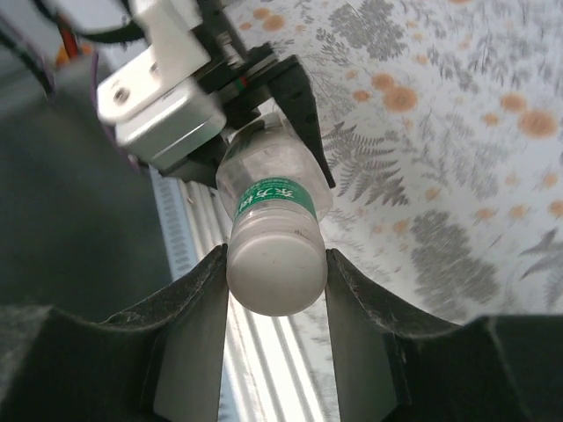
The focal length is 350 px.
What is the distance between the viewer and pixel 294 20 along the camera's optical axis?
0.61 meters

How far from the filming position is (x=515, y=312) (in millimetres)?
361

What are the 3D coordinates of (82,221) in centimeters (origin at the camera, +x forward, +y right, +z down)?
(54.5, -31.9, 2.0)

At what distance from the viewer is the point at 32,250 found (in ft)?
1.79

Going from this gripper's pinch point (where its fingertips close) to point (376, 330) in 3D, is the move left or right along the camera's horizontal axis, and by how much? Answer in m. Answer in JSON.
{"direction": "right", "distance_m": 0.020}

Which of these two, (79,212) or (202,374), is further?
(79,212)

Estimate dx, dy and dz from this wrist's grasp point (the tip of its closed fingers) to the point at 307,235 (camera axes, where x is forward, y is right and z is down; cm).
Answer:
(-1.6, 1.1, -0.9)

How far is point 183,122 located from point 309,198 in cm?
7.1

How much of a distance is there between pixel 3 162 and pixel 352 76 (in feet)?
2.14

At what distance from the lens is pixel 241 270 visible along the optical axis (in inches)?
5.17

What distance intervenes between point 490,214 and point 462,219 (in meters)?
0.03

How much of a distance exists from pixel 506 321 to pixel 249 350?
1.346ft

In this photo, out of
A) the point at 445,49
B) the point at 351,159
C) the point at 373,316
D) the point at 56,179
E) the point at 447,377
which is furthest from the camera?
the point at 56,179

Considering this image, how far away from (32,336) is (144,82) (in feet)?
0.43

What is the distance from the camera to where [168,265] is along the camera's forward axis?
47.9 cm

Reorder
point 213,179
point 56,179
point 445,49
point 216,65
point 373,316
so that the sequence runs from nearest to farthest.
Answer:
1. point 373,316
2. point 216,65
3. point 213,179
4. point 445,49
5. point 56,179

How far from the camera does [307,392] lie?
1.240ft

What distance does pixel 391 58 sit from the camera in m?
0.53

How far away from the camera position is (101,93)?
154 mm

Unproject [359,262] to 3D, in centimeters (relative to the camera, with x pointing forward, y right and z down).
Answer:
(41.9, 9.2, 6.4)

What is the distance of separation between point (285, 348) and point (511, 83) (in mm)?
456

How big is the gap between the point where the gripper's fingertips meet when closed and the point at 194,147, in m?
0.06

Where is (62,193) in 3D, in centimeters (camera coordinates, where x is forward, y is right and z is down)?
(57.8, -37.1, -2.7)

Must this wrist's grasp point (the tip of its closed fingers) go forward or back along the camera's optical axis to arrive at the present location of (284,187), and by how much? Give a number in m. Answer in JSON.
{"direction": "forward", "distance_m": 0.020}

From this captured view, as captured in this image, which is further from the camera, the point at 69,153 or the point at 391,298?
the point at 69,153

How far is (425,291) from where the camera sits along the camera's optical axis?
15.34 inches

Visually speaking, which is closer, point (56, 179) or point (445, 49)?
point (445, 49)
